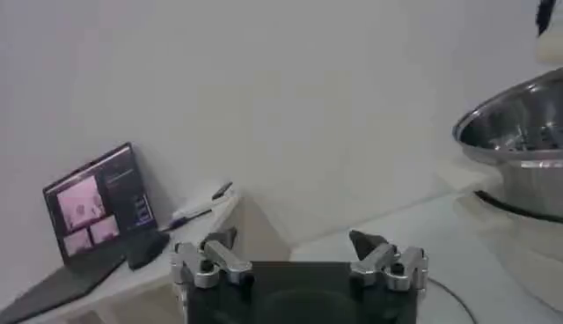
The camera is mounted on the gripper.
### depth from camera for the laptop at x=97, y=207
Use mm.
867

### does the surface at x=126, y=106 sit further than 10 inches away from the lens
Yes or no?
yes

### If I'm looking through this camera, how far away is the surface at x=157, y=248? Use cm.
59.2

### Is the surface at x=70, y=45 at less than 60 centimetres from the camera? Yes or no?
no

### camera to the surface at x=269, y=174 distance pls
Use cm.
75.0

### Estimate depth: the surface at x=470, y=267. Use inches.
18.0

